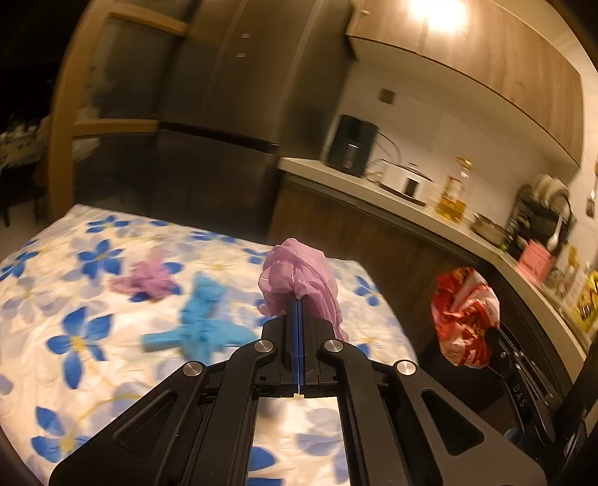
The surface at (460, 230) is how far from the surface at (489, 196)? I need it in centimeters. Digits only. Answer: 66.3
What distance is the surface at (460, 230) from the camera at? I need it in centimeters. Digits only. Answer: 76.8
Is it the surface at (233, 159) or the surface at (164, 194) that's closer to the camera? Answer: surface at (233, 159)
